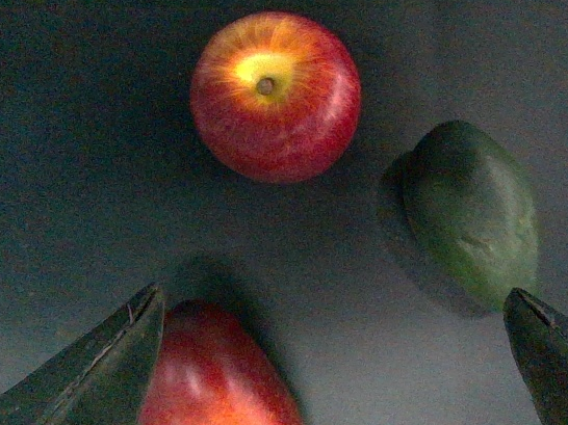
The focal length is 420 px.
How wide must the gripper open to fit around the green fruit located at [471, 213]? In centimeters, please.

About 7.9cm across.

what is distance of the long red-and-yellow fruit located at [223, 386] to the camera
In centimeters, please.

17.7cm, roughly.

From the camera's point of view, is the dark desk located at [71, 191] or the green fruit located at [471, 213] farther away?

Probably the dark desk.

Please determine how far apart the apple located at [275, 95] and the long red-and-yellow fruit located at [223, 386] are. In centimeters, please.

It's about 12.6cm.

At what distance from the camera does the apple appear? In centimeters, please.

The depth is 17.4cm.

